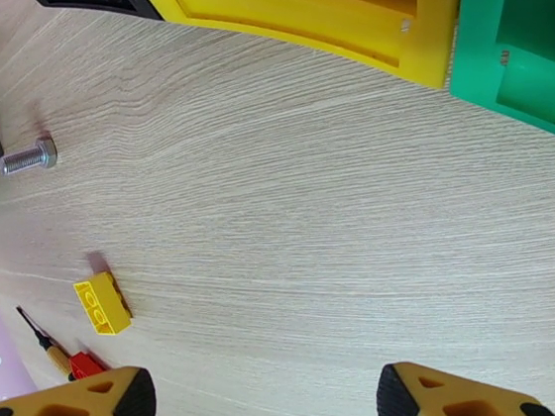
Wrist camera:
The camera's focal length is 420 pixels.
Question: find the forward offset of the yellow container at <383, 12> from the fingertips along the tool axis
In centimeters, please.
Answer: Around 6.4 centimetres.

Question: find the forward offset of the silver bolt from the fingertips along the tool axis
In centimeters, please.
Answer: Around 22.3 centimetres.

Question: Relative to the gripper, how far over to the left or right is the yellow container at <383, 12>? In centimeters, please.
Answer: Right: 3.4 centimetres.

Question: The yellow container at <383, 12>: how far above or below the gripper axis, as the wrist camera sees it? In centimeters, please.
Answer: Up: 7.7 centimetres.

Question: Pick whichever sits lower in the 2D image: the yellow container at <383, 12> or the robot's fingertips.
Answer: The robot's fingertips.

